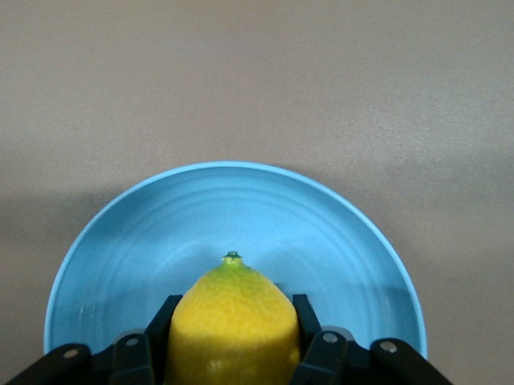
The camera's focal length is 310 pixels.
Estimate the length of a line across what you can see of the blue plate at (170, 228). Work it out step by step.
Real span ~ 16.4 cm
Opposite edges: (66, 255), (400, 259)
Apparent span = sqrt((400 - 66)**2 + (259 - 255)**2) = 334 px
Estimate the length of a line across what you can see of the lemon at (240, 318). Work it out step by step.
Real span ~ 5.0 cm
Opposite edges: (172, 318), (296, 318)
Apparent span = 296 - 172 = 124 px
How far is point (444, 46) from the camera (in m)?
0.168
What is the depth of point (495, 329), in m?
0.174
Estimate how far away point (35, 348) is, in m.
0.192
